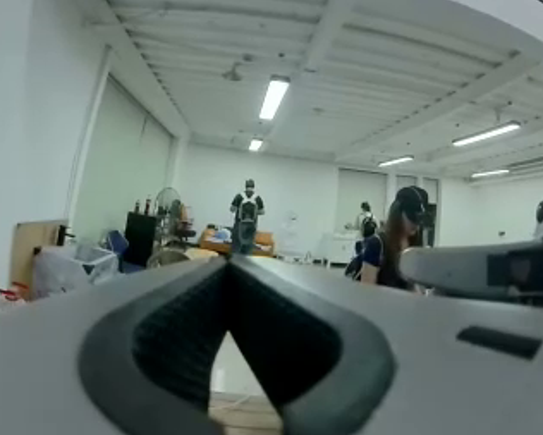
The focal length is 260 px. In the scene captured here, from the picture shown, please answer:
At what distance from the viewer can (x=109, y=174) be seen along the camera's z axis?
9.072ft

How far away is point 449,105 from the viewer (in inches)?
109.98

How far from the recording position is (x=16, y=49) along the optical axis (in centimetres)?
81.9

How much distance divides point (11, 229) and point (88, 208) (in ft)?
4.110

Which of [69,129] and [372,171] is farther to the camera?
[372,171]

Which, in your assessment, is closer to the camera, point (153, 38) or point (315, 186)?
point (153, 38)

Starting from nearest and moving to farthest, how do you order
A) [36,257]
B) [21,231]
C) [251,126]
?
1. [21,231]
2. [36,257]
3. [251,126]

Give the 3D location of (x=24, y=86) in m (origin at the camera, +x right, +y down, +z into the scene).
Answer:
(-1.518, -0.695, 1.006)

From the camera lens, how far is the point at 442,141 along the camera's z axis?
454.7cm

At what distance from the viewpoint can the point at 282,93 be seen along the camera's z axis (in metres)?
2.379

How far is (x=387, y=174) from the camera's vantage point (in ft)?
22.211

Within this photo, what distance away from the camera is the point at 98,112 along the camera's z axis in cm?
215.5

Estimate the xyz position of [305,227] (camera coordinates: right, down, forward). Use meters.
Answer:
(0.833, 0.266, 6.682)

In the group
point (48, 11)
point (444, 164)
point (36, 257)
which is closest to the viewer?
point (48, 11)

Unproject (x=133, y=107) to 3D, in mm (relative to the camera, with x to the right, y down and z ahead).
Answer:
(-1887, -1423, 2954)

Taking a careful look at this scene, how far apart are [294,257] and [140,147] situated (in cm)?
456.3

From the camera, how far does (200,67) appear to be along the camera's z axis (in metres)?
2.536

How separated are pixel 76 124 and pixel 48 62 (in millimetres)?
630

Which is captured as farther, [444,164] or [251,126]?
[444,164]

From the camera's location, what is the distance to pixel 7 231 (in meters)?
1.222

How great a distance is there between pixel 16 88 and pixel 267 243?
5.531m

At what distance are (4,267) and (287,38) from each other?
2.831 metres

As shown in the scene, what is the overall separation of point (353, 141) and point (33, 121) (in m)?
5.216
